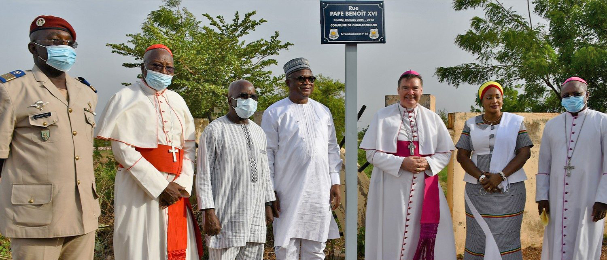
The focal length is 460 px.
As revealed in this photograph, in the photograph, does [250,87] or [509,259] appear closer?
[250,87]

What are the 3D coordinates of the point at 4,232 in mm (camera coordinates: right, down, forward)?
(-1884, 647, 2926)

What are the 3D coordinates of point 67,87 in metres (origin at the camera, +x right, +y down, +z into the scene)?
(-1.66, -0.30, 3.27)

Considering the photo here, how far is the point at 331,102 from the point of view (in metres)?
8.93

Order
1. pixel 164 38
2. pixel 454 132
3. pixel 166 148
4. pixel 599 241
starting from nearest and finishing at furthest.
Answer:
pixel 166 148 < pixel 599 241 < pixel 454 132 < pixel 164 38

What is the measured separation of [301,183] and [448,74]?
12.0m

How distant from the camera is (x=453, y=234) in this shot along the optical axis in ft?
14.9

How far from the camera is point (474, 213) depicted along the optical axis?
15.0ft

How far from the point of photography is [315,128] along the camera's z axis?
4234 millimetres

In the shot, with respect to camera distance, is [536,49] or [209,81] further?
[536,49]

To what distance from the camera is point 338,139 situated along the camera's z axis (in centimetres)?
828

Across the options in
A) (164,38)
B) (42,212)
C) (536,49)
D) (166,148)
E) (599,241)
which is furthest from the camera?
(536,49)

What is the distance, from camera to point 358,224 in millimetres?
6000

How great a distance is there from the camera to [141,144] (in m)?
3.45

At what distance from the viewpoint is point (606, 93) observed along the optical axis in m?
11.8

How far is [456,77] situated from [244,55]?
27.9 feet

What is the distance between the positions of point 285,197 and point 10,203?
2077 millimetres

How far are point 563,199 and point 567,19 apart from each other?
35.4ft

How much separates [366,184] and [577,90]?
2583 millimetres

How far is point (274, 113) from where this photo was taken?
4242 mm

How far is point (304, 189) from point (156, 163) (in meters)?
1.29

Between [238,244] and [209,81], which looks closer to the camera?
[238,244]

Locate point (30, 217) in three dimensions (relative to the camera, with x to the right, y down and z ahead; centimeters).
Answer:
(-175, 56, 297)
